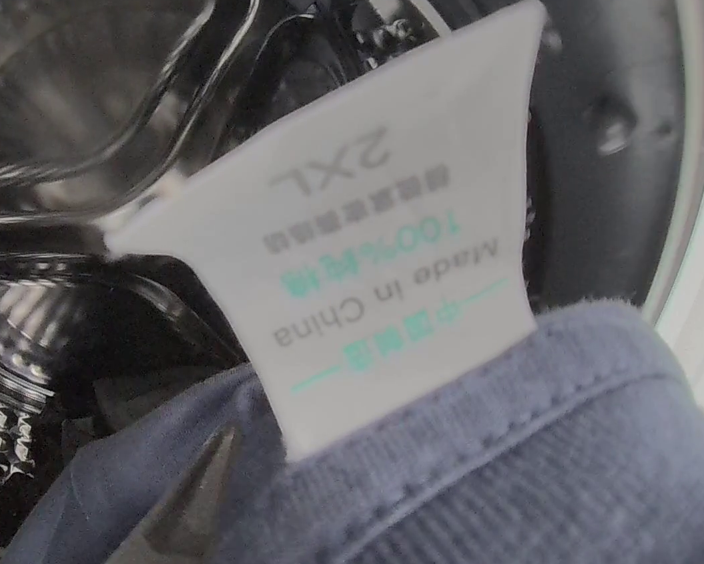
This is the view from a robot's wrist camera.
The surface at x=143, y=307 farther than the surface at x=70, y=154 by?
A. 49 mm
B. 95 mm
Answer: B
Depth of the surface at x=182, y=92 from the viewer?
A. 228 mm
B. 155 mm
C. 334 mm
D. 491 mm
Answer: A
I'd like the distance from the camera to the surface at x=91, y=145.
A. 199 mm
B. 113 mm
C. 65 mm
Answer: A
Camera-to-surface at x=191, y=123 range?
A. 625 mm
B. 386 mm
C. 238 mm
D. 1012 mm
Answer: C
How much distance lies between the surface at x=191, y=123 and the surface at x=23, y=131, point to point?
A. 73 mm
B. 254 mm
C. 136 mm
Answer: C
